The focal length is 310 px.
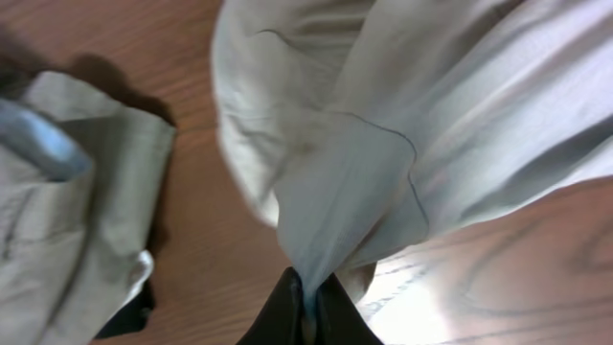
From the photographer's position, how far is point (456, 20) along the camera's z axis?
0.757 feet

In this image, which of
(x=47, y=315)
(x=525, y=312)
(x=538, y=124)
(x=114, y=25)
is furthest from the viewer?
(x=114, y=25)

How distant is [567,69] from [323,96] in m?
0.18

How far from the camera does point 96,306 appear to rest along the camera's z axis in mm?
237

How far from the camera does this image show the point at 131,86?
0.29m

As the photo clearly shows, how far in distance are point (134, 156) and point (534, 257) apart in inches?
13.41

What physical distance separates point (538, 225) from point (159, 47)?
36.6 cm

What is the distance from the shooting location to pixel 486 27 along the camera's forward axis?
0.750 ft

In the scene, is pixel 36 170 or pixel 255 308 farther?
pixel 255 308

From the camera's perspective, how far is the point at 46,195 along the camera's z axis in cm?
18.0

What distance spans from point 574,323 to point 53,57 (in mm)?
531

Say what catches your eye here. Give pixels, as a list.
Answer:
- cloth (384,125)

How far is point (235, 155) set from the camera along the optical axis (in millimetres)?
277

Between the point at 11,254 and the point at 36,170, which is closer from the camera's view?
the point at 11,254

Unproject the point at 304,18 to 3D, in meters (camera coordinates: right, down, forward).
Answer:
(-0.004, -0.128, 0.258)

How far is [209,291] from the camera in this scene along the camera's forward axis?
299 millimetres

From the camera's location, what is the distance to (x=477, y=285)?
26.1 cm

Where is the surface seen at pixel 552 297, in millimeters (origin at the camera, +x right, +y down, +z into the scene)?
(200, 102, 253)
